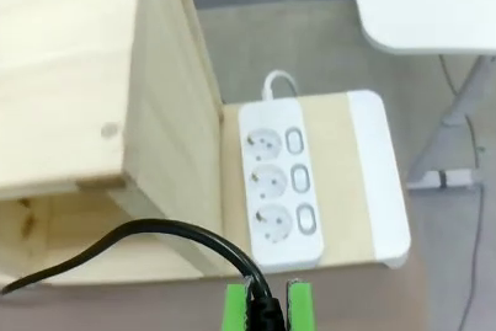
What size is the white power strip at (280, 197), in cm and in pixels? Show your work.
Physical size ≈ 18.0 cm
Endpoints: (268, 101), (290, 270)
Size in pixels = √((290 − 268)² + (270 − 101)²) = 170 px
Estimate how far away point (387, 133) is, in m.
0.490
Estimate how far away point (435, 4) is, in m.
0.637
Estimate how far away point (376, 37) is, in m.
0.619
